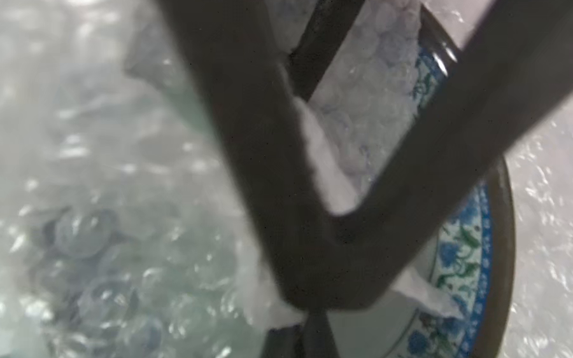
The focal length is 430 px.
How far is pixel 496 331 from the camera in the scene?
164 mm

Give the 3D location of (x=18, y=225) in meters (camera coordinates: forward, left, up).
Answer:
(0.110, 0.065, -0.009)

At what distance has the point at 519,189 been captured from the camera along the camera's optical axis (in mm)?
196

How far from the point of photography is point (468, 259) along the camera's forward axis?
0.172 meters

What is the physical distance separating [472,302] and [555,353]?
56 millimetres

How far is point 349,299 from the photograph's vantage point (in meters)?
0.088

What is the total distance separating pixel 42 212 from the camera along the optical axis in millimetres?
112

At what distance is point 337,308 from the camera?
0.293 feet

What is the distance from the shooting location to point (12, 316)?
10.9 centimetres

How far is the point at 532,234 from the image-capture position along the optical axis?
19.6cm

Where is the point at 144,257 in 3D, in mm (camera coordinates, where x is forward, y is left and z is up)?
(122, 38, -18)

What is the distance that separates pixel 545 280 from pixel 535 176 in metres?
0.043

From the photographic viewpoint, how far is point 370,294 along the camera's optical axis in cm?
8.8

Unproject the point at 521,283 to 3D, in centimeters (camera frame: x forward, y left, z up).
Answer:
(18.8, -9.9, -3.9)
